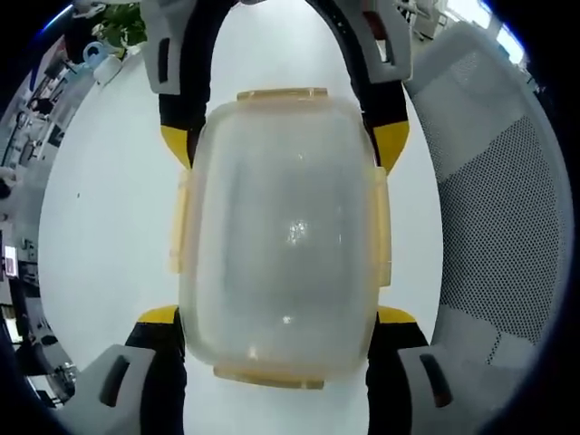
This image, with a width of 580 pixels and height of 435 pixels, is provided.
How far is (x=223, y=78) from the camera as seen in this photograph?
214 millimetres

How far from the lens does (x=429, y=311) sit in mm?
134

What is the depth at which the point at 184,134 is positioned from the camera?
9.8 centimetres

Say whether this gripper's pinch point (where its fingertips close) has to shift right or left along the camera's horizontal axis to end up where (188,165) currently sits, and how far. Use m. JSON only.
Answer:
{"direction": "left", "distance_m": 0.066}

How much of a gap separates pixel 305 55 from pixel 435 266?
322 mm

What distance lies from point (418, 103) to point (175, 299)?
0.405 metres

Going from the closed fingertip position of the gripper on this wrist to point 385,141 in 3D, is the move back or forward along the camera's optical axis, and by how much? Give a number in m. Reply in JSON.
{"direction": "back", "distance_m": 0.037}

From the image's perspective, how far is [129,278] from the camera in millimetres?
171

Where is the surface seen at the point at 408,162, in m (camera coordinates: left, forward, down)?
(-0.127, 0.165, -0.059)

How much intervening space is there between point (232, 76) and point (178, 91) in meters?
0.195

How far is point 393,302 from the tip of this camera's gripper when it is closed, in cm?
10.4

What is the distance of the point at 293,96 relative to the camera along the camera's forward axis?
10.2cm

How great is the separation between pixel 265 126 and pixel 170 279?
0.555 ft

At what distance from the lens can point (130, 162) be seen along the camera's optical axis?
0.204 meters

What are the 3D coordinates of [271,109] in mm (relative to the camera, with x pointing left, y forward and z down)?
(9, 107, -69)

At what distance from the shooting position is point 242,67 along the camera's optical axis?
0.707 ft

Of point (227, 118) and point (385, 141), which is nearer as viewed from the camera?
point (385, 141)

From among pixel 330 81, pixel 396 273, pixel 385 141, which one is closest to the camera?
pixel 385 141

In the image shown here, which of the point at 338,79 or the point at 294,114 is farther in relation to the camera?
the point at 338,79

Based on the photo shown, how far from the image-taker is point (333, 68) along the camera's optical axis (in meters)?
0.200

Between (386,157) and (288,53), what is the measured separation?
254mm

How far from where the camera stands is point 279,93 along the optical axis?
0.102 metres

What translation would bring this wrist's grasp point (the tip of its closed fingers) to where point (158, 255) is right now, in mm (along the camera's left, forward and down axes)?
(135, 47, -11)

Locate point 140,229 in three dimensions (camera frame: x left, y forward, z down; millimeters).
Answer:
(174, 180, 13)

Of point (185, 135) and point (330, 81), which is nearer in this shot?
point (185, 135)

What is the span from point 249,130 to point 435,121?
24.9 cm

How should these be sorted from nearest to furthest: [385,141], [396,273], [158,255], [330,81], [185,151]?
1. [385,141]
2. [185,151]
3. [396,273]
4. [158,255]
5. [330,81]
